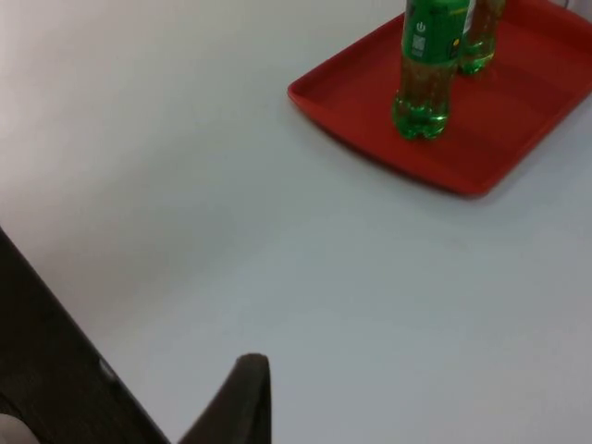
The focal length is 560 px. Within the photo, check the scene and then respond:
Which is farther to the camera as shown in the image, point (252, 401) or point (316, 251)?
point (316, 251)

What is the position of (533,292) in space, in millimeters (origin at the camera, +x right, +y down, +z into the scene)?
(199, 46, 474)

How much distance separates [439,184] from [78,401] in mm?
1014

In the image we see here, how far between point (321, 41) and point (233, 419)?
71.7 centimetres

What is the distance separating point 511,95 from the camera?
0.650 metres

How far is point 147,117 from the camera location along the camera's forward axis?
64.0cm

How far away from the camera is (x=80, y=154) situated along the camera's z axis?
0.600m

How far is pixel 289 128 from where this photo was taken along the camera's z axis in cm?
62.4

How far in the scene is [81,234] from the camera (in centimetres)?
52.6

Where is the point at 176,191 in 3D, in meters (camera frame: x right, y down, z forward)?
(-0.118, -0.047, 0.562)

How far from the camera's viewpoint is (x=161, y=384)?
1.399 ft

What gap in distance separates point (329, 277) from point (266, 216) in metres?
0.093

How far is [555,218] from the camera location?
52.9cm

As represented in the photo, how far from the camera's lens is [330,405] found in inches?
16.23

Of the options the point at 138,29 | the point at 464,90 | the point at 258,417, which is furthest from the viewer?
the point at 138,29

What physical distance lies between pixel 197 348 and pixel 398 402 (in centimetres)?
15.9

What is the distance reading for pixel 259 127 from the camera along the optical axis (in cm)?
62.6

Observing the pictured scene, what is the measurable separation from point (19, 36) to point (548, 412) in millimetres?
763

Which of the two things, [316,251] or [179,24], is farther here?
[179,24]

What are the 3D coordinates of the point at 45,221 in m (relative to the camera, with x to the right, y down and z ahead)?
(-0.235, -0.016, 0.538)

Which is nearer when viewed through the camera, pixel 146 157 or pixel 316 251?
pixel 316 251

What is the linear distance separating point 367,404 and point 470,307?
0.406 ft

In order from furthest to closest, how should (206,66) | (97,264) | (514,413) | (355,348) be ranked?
(206,66), (97,264), (355,348), (514,413)
